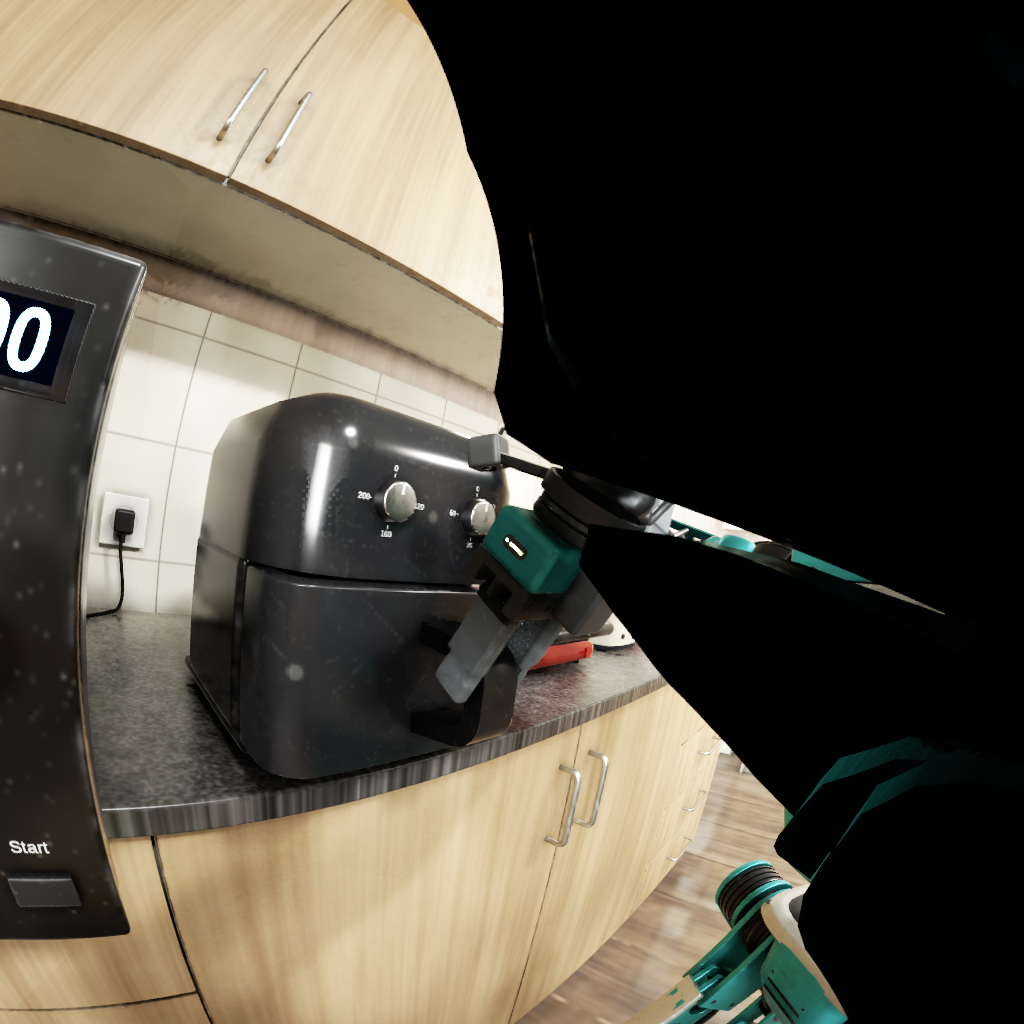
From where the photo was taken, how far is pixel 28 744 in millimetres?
85

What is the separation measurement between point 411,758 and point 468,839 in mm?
177

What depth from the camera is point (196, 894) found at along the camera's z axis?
22.5cm

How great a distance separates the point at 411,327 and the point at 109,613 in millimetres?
766

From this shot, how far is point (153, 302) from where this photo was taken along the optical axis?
596 millimetres

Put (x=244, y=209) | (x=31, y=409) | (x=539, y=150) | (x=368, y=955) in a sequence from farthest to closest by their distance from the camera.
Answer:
(x=244, y=209)
(x=368, y=955)
(x=31, y=409)
(x=539, y=150)

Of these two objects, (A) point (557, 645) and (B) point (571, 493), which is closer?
(B) point (571, 493)

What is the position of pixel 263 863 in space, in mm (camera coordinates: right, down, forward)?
(-203, 287, 275)

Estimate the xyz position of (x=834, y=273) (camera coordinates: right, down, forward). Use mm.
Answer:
(25, -19, 28)

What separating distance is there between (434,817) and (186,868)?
0.261m

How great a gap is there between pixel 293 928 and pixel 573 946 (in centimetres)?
81.9

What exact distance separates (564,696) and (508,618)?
0.456m

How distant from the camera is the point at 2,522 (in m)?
0.085

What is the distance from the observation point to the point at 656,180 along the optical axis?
1.9cm

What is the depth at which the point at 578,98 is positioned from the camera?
0.015m

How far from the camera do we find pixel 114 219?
455mm

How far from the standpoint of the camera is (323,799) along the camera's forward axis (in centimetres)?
31.2

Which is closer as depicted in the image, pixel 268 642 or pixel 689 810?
pixel 268 642

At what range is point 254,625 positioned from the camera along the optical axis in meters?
0.286

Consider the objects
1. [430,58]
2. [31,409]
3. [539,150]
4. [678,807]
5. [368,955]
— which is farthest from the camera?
[678,807]

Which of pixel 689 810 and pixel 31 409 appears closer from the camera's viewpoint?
pixel 31 409

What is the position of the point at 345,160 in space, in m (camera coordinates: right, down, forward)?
(-0.250, -0.527, 0.545)

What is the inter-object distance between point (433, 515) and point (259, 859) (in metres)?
0.330
